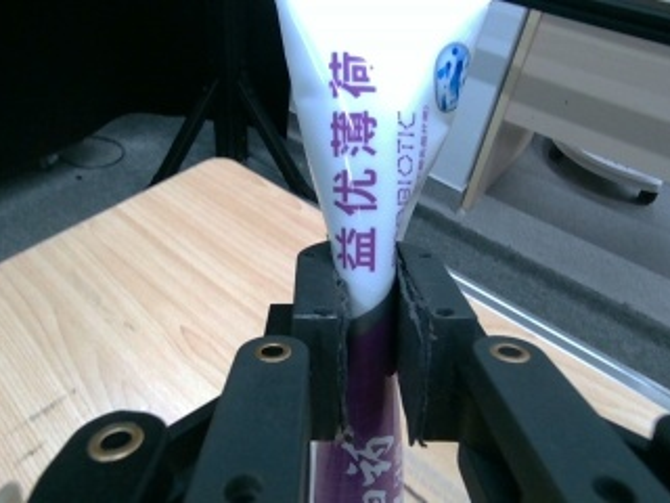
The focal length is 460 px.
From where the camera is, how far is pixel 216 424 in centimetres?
5.7

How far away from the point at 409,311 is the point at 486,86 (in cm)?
127.7

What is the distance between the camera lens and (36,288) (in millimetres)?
353

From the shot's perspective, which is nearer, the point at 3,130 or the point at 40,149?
the point at 3,130

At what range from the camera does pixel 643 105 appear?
1.04 m

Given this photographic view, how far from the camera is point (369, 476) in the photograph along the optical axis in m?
0.10

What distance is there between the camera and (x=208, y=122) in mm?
1788

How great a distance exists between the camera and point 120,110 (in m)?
1.54

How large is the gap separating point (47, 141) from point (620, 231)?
183.3 cm

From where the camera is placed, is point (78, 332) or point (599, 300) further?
point (599, 300)

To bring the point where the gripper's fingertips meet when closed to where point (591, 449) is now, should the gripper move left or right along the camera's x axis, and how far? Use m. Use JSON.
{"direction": "right", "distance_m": 0.024}

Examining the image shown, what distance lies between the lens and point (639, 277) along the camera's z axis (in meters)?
1.30

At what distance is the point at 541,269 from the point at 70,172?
1517 millimetres

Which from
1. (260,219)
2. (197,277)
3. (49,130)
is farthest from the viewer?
(49,130)

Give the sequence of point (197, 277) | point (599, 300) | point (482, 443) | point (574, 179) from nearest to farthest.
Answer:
point (482, 443) → point (197, 277) → point (599, 300) → point (574, 179)

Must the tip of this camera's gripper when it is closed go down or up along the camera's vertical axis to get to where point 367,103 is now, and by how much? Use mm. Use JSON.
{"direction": "up", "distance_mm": 35}

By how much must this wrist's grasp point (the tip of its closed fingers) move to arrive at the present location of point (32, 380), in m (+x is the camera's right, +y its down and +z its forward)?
(-0.209, 0.078, 0.185)

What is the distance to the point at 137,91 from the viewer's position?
1.57 meters

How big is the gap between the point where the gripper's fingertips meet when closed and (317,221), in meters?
0.34

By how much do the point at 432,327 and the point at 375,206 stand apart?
2.5cm

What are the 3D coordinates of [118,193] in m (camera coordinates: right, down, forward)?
(-0.700, -0.186, 1.444)

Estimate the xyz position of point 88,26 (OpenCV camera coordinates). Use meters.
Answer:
(-0.733, -0.671, 1.325)

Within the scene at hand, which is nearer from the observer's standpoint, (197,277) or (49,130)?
(197,277)

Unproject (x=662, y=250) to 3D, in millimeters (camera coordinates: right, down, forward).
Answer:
(995, -3, 1398)

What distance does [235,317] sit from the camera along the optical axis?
352 millimetres

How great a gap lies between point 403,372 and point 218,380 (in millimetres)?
250

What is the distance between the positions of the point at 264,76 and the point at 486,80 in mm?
702
